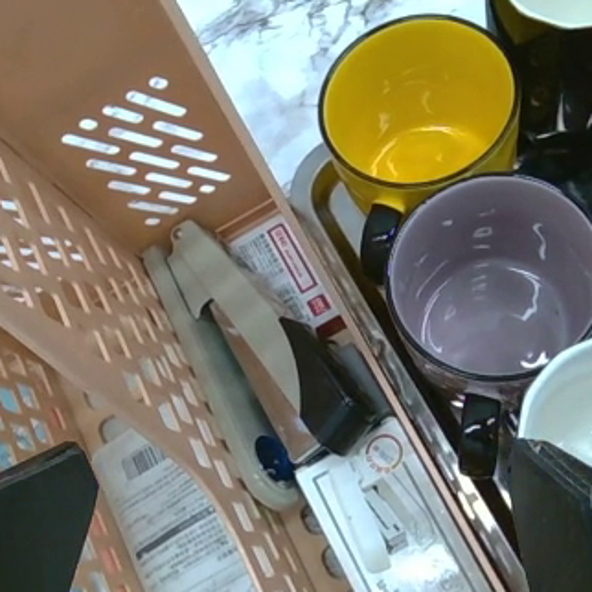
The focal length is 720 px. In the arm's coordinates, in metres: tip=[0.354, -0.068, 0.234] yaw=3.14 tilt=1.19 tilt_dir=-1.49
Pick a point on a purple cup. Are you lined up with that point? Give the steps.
Purple cup: at (497, 267)
Going straight down, the gripper lands at: (395, 529)
Error right in the image ≈ 0.054 m
Error up in the image ≈ 0.130 m
Image right, in the arm's axes = (cos(yaw), sin(yaw)) = (cos(3.14), sin(3.14)) = (-1.000, 0.002)
Image up, in the arm's axes = (-sin(yaw), cos(yaw)) = (-0.002, -1.000)
Move = error right * image right + error up * image up = 0.054 * (-1.000, 0.002) + 0.130 * (-0.002, -1.000) = (-0.054, -0.130) m
Goal = tip + move = (0.354, -0.068) + (-0.054, -0.130) = (0.300, -0.198) m
Length of the move = sqrt((-0.054)^2 + (-0.130)^2) = 0.141 m
Lined up (within 0.02 m)? 0.141 >= 0.02, so no
